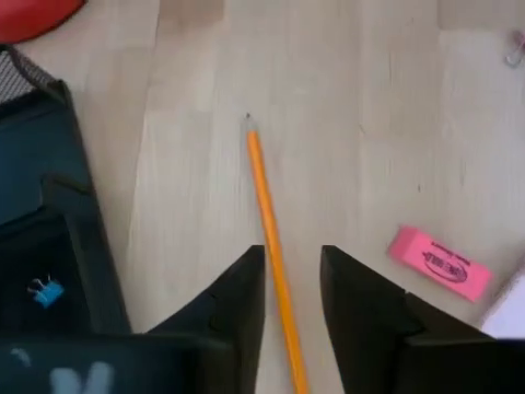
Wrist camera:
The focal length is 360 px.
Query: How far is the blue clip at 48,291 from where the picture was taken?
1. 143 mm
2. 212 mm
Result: 2
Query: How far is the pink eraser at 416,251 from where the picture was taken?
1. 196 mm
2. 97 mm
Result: 1
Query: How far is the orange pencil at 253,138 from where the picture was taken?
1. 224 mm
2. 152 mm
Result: 1
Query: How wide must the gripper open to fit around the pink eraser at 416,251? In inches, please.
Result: 0.7 in.
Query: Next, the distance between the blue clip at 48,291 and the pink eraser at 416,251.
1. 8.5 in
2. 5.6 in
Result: 1
